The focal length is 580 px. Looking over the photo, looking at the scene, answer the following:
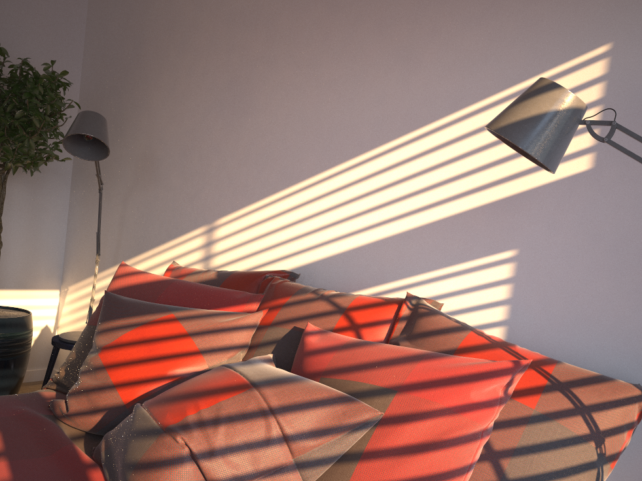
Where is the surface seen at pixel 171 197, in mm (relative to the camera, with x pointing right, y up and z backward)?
(-810, 230, -3152)

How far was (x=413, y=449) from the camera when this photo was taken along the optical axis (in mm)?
1286

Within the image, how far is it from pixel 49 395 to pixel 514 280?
164 cm

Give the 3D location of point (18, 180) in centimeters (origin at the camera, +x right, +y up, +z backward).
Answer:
(-188, 38, -365)

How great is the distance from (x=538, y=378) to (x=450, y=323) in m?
0.31

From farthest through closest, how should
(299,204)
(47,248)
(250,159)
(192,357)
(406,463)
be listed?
(47,248) > (250,159) > (299,204) > (192,357) > (406,463)

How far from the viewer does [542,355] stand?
1.64 m

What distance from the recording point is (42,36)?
12.1ft

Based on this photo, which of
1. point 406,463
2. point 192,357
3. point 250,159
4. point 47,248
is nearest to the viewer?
point 406,463

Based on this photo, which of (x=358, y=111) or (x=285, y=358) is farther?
(x=358, y=111)

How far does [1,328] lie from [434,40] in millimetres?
2615

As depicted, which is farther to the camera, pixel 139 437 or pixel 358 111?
pixel 358 111

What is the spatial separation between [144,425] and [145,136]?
7.56ft

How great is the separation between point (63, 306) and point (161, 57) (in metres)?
1.78

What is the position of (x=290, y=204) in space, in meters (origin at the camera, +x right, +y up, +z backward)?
(-0.14, 0.16, -2.57)

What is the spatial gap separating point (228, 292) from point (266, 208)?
23.4 inches

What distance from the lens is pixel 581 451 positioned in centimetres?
142

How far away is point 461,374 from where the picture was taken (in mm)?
1380

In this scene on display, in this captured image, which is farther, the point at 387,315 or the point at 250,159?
the point at 250,159

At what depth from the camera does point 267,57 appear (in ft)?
8.96

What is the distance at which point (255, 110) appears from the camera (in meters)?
2.76

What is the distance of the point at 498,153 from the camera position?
1959mm

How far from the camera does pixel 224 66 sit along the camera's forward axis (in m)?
2.93
